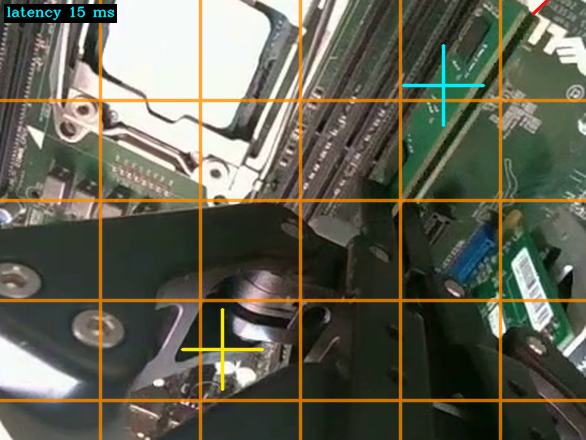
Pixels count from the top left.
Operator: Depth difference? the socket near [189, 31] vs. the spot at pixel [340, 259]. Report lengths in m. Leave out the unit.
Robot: 0.049
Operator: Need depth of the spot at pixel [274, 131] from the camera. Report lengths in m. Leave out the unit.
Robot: 0.189
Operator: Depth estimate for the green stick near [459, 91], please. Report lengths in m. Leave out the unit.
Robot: 0.151
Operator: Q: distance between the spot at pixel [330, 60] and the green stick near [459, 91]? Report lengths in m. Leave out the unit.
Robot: 0.043
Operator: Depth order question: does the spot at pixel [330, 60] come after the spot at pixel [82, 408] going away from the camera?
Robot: Yes
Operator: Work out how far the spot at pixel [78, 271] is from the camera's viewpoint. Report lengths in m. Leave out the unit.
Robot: 0.082
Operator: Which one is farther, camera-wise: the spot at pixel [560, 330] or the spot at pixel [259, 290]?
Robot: spot at pixel [560, 330]
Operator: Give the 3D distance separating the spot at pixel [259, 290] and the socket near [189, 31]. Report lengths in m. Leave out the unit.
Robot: 0.095
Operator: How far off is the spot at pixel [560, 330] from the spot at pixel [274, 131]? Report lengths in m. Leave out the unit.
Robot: 0.104
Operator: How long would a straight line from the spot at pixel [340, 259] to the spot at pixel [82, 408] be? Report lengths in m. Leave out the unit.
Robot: 0.066
